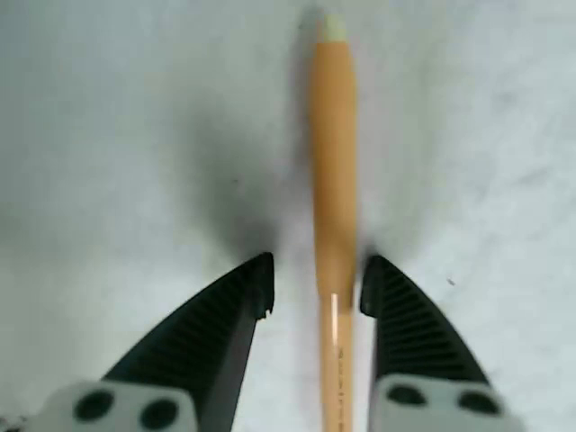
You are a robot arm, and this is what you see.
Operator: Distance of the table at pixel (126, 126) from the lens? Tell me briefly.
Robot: 4.8 inches from the camera.
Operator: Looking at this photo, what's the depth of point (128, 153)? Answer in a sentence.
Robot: It's 4.9 inches away.
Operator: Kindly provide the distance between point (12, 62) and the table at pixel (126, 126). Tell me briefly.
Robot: Estimated: 1.4 inches.
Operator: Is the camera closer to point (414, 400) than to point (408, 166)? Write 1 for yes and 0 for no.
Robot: 1
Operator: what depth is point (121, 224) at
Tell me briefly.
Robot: Roughly 5.3 inches.
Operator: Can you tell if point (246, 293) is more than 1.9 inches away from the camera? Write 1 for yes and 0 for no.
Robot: 1
